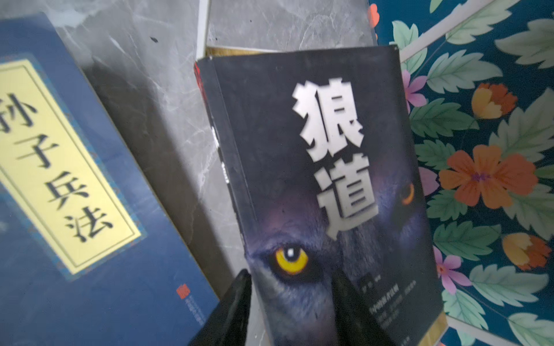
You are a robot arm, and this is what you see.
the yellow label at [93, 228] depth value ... 9.8 cm
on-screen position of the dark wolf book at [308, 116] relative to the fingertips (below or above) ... above
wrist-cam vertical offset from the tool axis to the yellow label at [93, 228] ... up by 1.7 cm
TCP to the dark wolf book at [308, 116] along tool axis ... 5.9 cm
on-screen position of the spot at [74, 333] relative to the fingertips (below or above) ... below
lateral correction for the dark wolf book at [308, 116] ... right
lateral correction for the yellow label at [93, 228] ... left by 9.8 cm
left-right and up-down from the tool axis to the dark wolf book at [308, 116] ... right by 1.4 cm; up by 6.0 cm
